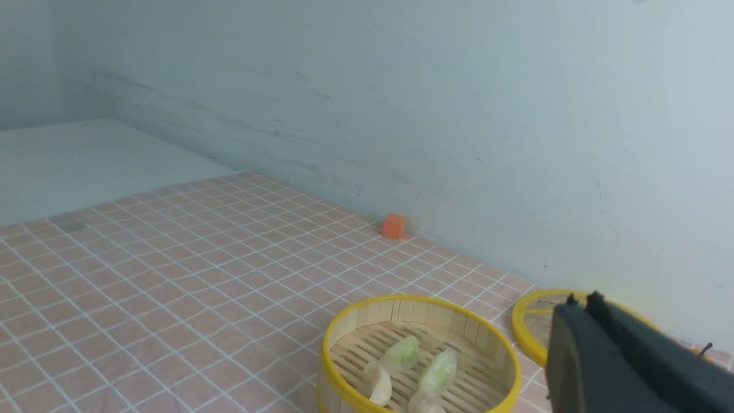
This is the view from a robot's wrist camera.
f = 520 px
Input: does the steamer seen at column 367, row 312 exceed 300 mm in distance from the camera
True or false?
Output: True
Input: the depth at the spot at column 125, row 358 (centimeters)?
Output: It's roughly 60 cm from the lens.
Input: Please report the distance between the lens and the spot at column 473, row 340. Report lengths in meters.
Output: The depth is 0.62 m.
